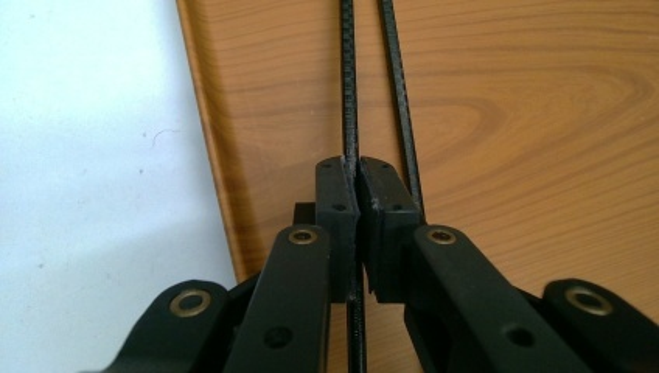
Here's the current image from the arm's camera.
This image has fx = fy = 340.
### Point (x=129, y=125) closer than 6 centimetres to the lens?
No

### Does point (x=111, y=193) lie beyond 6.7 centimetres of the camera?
Yes

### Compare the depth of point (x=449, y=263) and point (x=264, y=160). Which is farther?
Point (x=264, y=160)

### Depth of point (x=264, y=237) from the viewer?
~11.0 centimetres

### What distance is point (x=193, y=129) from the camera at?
~12.1 centimetres

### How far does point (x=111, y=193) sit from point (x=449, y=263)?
~10.6 centimetres

